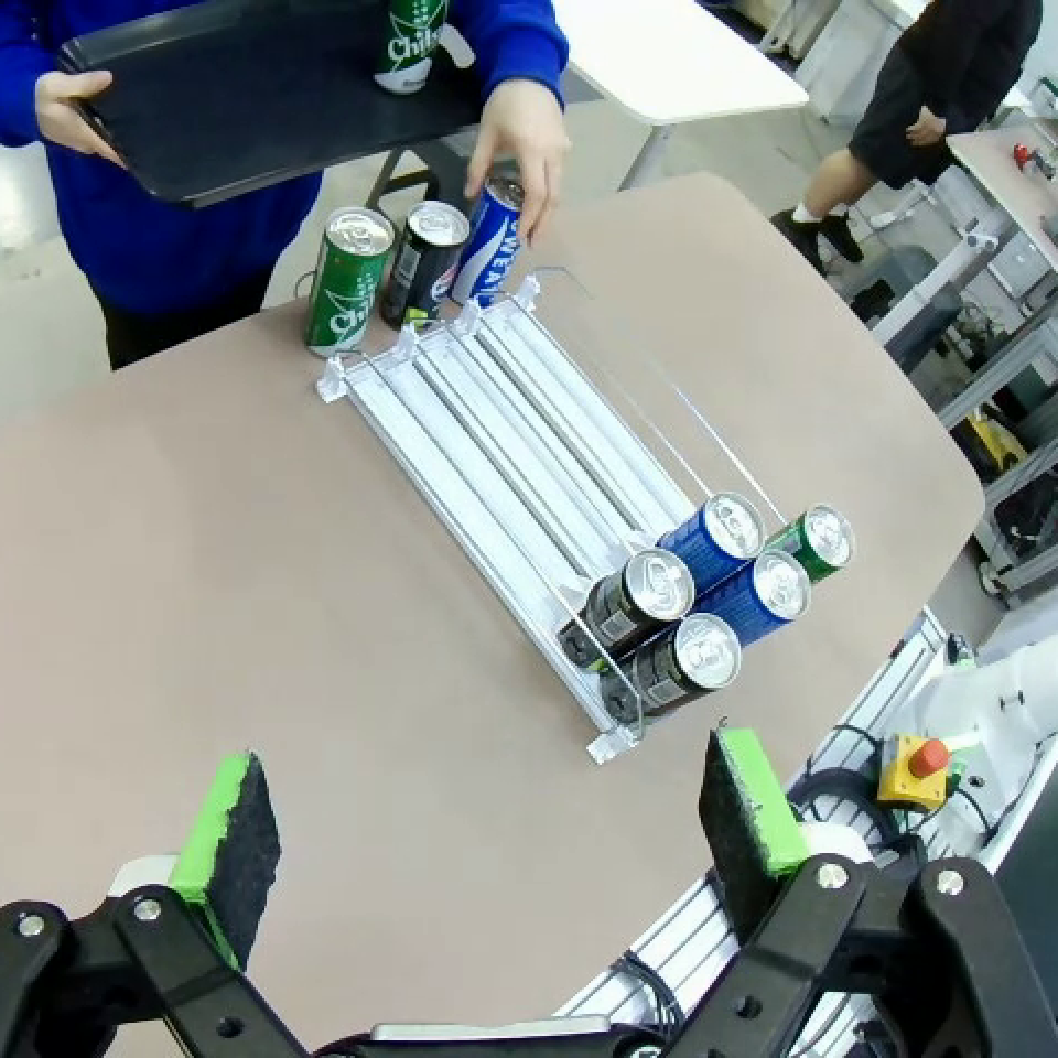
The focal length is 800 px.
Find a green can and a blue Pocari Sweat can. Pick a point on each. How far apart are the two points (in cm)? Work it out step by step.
Green can: pixel (355, 243), depth ~ 56.2 cm
Blue Pocari Sweat can: pixel (759, 600), depth ~ 51.2 cm
Gap across the image ~ 38.1 cm
Depth gap = 56.2 - 51.2 = 5.0 cm
Distance = sqrt(gap across the image**2 + depth gap**2) = sqrt(38.1**2 + 5.0**2) = 38.4 cm
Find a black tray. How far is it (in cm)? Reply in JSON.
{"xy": [239, 98], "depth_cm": 58.2}
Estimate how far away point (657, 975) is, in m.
0.64
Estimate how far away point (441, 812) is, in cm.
53.7
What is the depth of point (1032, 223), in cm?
139.0
